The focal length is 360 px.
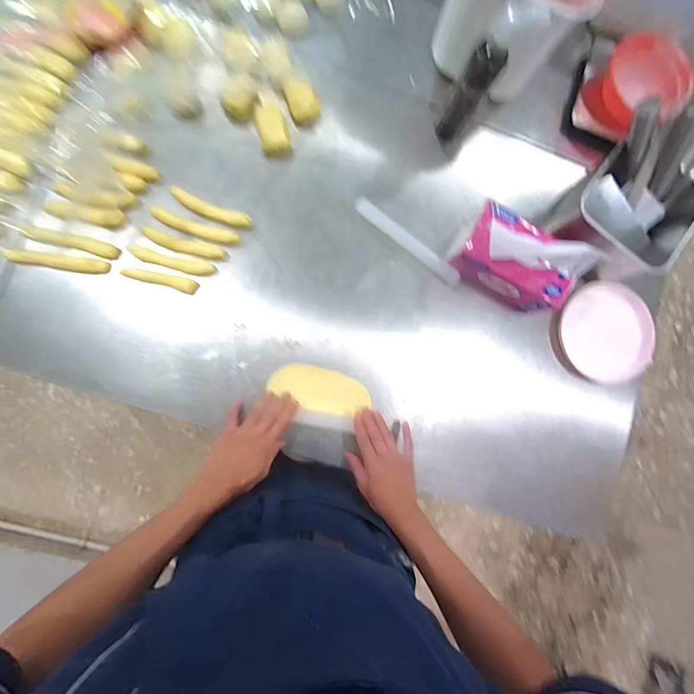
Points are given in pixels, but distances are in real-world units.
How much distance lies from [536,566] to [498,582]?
16.1cm

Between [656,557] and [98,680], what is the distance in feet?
6.530

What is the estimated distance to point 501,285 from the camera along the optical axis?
2.016 feet

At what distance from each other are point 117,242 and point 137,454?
0.928 metres

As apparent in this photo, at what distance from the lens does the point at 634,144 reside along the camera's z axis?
21.68 inches

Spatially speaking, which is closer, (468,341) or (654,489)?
(468,341)

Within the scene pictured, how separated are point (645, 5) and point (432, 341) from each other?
0.713 metres

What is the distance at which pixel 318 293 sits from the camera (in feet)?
2.043

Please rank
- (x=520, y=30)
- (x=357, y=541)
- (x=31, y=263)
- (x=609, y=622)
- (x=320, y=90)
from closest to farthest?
(x=357, y=541) < (x=520, y=30) < (x=31, y=263) < (x=320, y=90) < (x=609, y=622)

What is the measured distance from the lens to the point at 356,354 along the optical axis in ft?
2.042

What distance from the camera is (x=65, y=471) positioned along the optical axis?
1.208 meters

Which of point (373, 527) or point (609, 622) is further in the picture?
point (609, 622)

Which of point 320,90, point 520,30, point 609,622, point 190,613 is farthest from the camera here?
point 609,622

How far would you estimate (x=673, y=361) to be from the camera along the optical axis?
1.522 m

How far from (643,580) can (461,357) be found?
5.258 ft

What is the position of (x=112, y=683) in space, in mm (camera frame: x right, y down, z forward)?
(-126, 181, 194)

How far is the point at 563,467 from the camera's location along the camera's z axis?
0.650 m

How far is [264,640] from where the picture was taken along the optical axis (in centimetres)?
22.0

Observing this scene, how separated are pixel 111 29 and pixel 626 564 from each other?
2165mm

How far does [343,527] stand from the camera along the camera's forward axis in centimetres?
44.6

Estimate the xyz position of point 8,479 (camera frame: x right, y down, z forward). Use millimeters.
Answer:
(-1157, 452, 1230)

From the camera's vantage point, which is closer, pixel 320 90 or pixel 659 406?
pixel 320 90

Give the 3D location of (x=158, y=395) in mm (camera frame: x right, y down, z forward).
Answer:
(-304, 79, 581)
